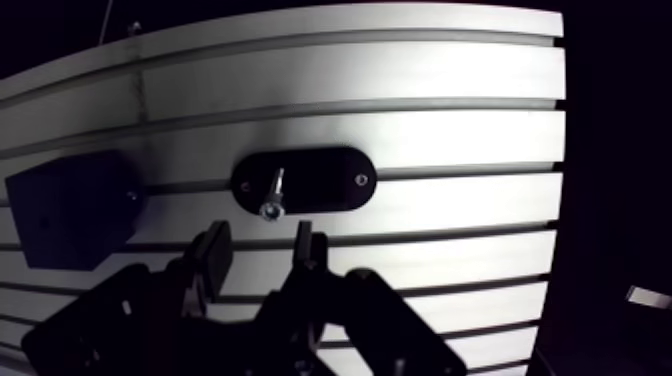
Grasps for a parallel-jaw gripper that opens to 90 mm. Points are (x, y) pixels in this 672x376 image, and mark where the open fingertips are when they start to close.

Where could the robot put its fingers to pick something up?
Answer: [[284, 145], [310, 225]]

